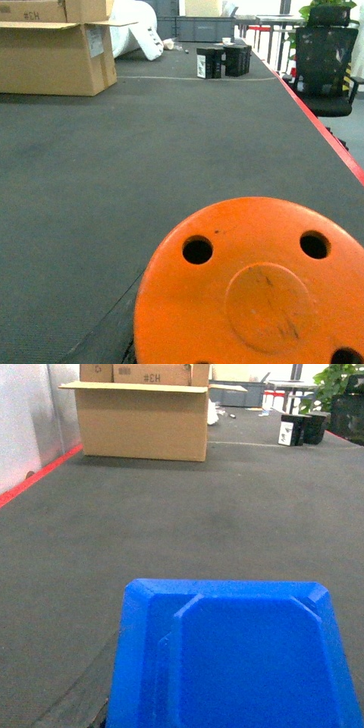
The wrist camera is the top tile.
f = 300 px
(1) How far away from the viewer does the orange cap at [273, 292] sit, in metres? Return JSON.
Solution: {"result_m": 0.070}
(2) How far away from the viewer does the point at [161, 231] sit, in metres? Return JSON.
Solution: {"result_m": 0.481}
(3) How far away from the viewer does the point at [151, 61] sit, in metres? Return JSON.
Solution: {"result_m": 1.885}
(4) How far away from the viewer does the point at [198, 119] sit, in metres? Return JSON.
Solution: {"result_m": 0.954}
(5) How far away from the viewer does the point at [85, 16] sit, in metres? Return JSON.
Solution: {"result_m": 1.075}
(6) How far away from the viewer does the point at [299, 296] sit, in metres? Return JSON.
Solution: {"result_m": 0.069}
